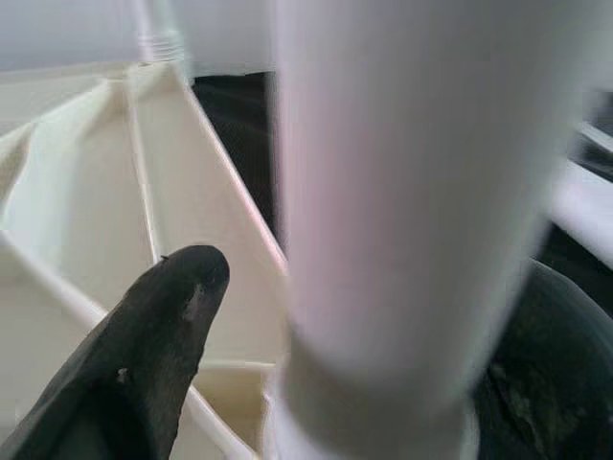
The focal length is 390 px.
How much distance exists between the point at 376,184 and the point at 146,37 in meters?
0.486

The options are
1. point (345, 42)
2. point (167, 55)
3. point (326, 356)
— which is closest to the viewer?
point (345, 42)

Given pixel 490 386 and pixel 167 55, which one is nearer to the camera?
pixel 490 386

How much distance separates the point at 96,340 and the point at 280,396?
0.107 feet

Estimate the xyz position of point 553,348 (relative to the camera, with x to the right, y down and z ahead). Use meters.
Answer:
(0.041, 0.020, 0.063)

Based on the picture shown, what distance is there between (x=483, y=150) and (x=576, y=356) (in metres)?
0.043

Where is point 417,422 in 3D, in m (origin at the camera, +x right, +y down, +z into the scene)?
(0.017, 0.030, 0.059)

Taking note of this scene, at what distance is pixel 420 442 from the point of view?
62mm

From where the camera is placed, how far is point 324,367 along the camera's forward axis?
0.060 meters

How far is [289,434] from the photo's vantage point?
0.218 ft

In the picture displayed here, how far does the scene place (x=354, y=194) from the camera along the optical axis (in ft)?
0.159

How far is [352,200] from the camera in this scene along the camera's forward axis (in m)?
0.049

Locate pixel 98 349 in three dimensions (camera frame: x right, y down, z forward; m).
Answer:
(-0.033, 0.019, 0.060)

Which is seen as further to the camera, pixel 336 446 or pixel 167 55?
pixel 167 55

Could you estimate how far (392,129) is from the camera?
0.133 ft

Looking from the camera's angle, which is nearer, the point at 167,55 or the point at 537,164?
the point at 537,164

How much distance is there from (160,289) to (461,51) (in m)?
0.061

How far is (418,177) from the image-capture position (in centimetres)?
4.2

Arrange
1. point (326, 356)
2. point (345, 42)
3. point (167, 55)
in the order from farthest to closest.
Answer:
point (167, 55) → point (326, 356) → point (345, 42)

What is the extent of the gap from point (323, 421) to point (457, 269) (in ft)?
0.111

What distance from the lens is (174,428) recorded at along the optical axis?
69 mm

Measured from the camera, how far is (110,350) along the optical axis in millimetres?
61
